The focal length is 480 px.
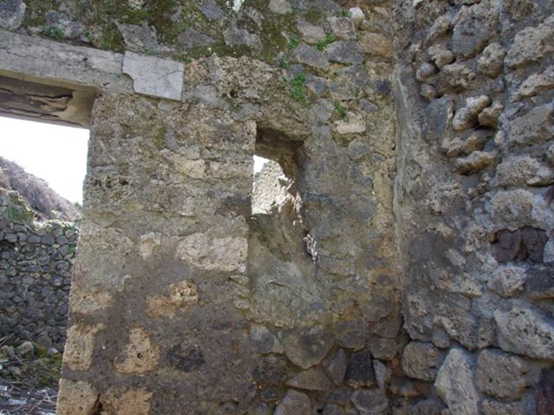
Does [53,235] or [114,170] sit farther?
[53,235]

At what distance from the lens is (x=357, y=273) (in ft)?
8.23

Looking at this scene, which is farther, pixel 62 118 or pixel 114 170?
pixel 62 118

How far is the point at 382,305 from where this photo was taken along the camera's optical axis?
251 centimetres

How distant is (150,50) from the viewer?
7.73 feet

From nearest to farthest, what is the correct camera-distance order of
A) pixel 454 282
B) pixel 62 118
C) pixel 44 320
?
pixel 454 282 < pixel 62 118 < pixel 44 320

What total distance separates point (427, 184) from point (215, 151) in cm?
107

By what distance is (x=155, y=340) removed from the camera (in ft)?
7.13

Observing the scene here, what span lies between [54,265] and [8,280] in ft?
2.29

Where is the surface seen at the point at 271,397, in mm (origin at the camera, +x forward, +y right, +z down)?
(2299, -27, 906)

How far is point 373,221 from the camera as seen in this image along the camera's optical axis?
2588 millimetres

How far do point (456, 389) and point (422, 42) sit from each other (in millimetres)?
1729

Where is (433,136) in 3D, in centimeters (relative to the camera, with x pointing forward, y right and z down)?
(240, 78, -35)

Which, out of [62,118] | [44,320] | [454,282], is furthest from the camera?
[44,320]

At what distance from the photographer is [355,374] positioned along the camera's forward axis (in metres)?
2.42

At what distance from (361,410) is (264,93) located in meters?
1.68

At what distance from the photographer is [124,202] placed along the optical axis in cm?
221

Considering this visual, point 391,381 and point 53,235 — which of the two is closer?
point 391,381

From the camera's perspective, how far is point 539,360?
5.73 ft

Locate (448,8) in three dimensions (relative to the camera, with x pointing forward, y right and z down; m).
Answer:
(2.42, 0.86, -1.00)

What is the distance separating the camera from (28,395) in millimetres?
4918

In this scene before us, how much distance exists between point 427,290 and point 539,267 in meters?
0.64

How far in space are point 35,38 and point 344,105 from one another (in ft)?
5.08
